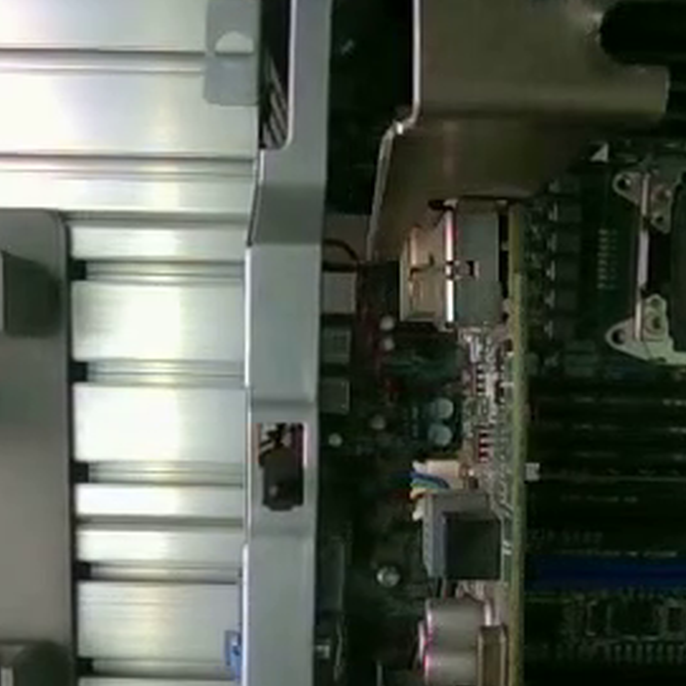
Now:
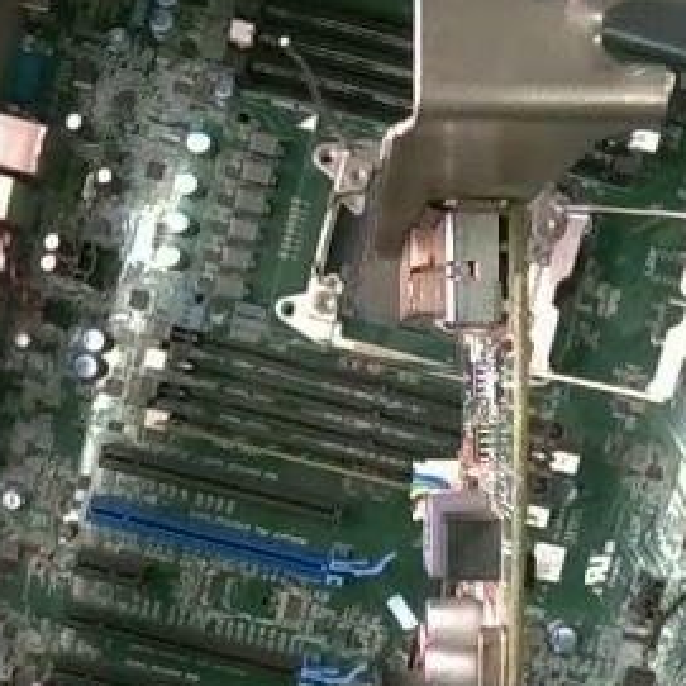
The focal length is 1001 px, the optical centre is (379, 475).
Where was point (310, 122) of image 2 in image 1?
[601, 154]
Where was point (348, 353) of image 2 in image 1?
[680, 367]
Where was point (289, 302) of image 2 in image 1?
[618, 330]
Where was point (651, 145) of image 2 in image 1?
out of view
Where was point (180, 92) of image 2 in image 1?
hidden
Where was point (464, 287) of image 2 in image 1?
moved
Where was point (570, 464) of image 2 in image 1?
out of view
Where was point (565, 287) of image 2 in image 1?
out of view
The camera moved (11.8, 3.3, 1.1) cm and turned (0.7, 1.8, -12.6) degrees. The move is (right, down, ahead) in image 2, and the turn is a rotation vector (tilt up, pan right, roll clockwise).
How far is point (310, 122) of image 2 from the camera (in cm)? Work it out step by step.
Same point in image 1: (601, 154)
Lens distortion: small
With the camera's turn undone = (601, 154) rotated by (-0.7, -1.8, 12.6) degrees = (630, 222)
Shift in x = 630 - 310 = 320 px
Pixels from centre = 630 - 379 = 251 px
Depth = (focal length · move right - pixels from centre · move ahead) / shift = (1001 · 11.8 - 251 · 1.1) / 320 = (11811.8 - 276.1) / 320 = 11535.7 / 320 = 36.0 cm
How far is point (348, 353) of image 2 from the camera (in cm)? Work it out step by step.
Same point in image 1: (680, 367)
Lens distortion: small
With the camera's turn undone = (680, 367) rotated by (-0.7, -1.8, 12.6) degrees = (661, 444)
Shift in x = 661 - 348 = 313 px
Pixels from centre = 661 - 379 = 282 px
Depth = (focal length · move right - pixels from centre · move ahead) / shift = (1001 · 11.8 - 282 · 1.1) / 313 = (11811.8 - 310.2) / 313 = 11501.6 / 313 = 36.7 cm
